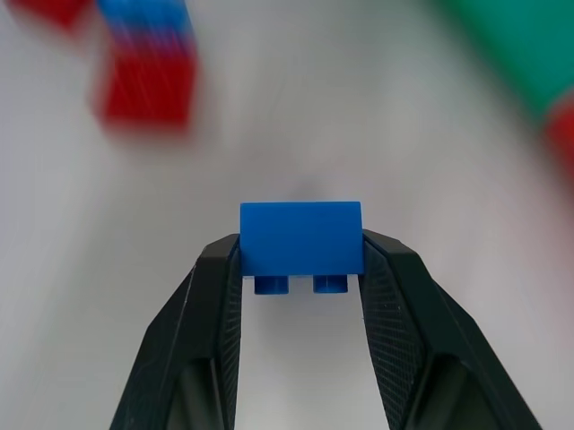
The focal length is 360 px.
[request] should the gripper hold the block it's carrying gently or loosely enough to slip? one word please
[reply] gently
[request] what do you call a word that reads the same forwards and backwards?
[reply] a palindrome
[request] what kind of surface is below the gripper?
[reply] it's a plain, pale surface that looks out of focus.
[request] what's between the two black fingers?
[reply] a blue block
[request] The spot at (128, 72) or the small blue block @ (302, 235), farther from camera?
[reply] The spot at (128, 72)
